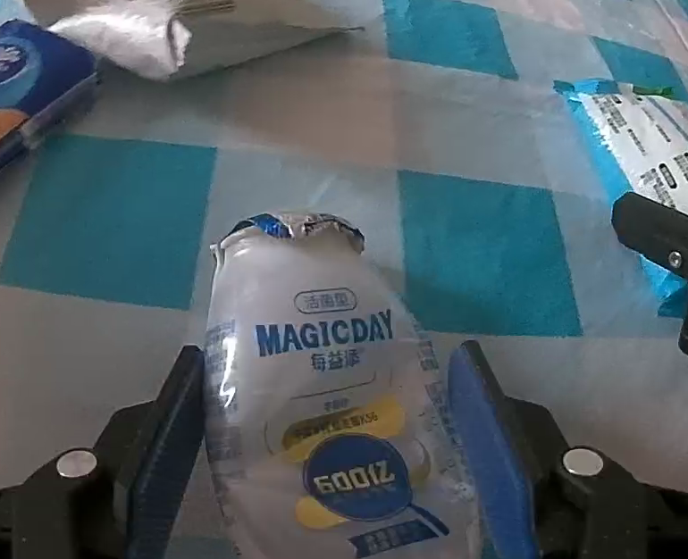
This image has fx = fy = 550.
Q1. Between point x=117, y=429 and point x=48, y=481, how far is it, in cm? Roughly is fine. Number only.
A1. 2

Q2. Between point x=594, y=129 and point x=394, y=64, how far is it, in cm? Roughly is fine. Number only.
A2. 8

Q3. Between point x=334, y=150 and point x=13, y=424, how far is it, in cm? Roughly is fine. Number only.
A3. 12

Q4. Point x=117, y=429 — depth, in cm? Roughly is fine. Number only.
A4. 9

Q5. Estimate the distance from the camera to point x=48, y=481. [cm] Roughly is fine. Number only.
A5. 7

Q6. Which of point x=394, y=64 and point x=334, y=150 is at the front, depth-wise?
A6. point x=334, y=150

Q7. What depth would a depth sensor at the camera report for point x=594, y=129, in cm? Roughly is fine. Number only.
A7. 19

Q8. Seen from the camera, which is farther off, point x=450, y=193 or point x=13, y=424?
A8. point x=450, y=193

